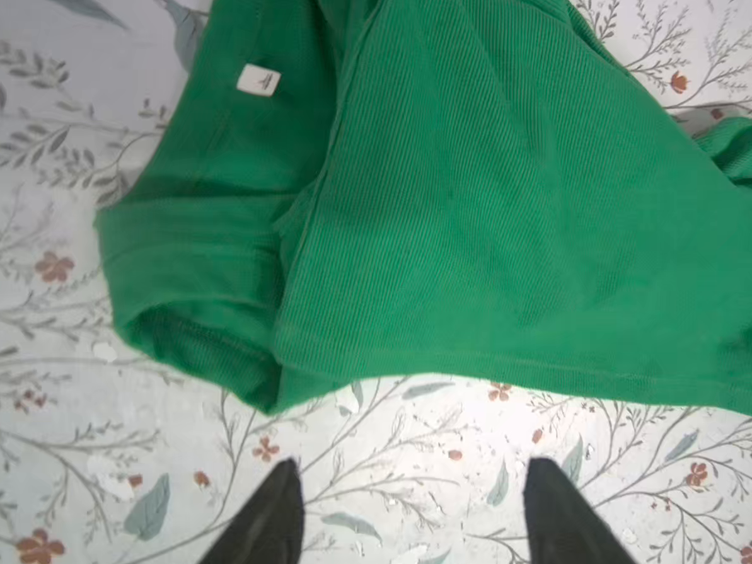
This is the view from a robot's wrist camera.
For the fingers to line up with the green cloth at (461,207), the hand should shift 0.020m to the right.
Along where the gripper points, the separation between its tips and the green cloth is 0.112m.
